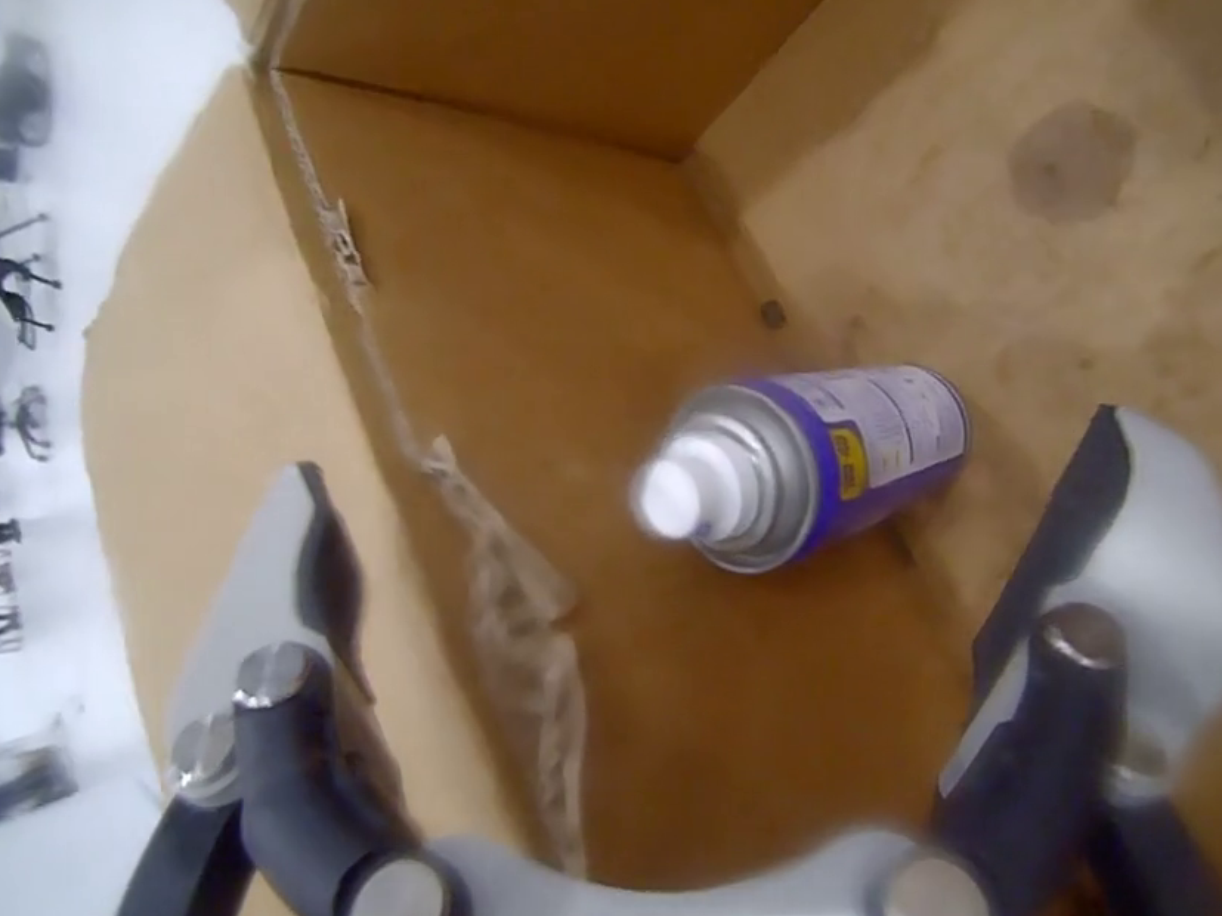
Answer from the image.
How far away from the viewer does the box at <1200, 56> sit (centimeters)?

It's roughly 16.5 centimeters from the lens.

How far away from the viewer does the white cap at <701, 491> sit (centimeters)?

It's roughly 14.7 centimeters from the lens.

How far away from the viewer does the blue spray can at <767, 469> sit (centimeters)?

It's roughly 14.8 centimeters from the lens.

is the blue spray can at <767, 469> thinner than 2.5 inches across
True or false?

true

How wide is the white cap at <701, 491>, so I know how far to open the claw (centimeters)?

I'd put it at 2.8 centimeters.

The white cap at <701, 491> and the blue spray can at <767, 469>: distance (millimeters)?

Roughly 15 millimeters.

